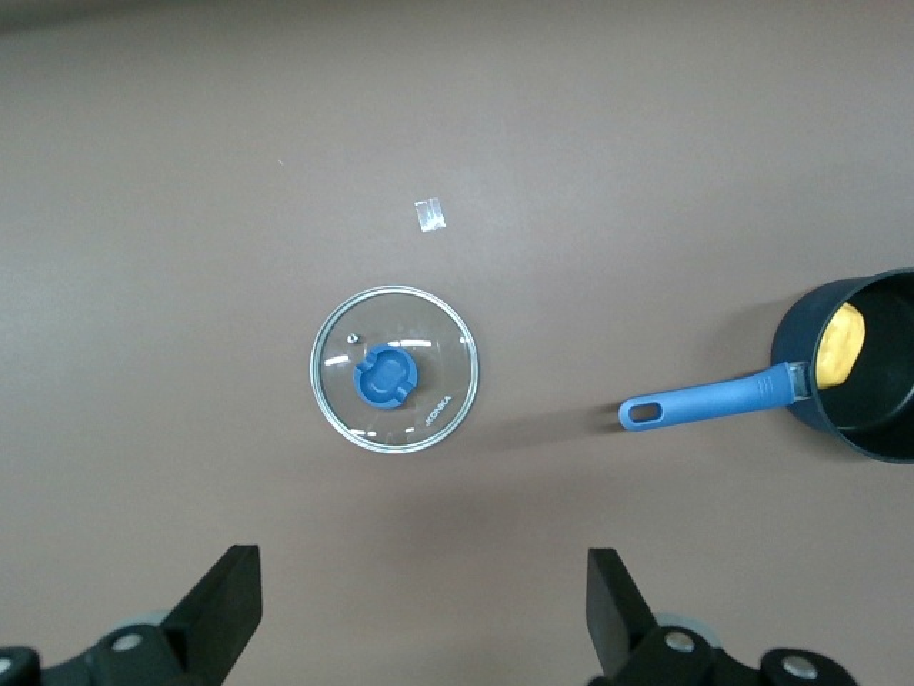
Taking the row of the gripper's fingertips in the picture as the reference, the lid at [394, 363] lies above it.
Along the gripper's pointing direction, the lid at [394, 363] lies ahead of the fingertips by 368 millimetres.
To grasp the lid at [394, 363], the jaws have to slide left.
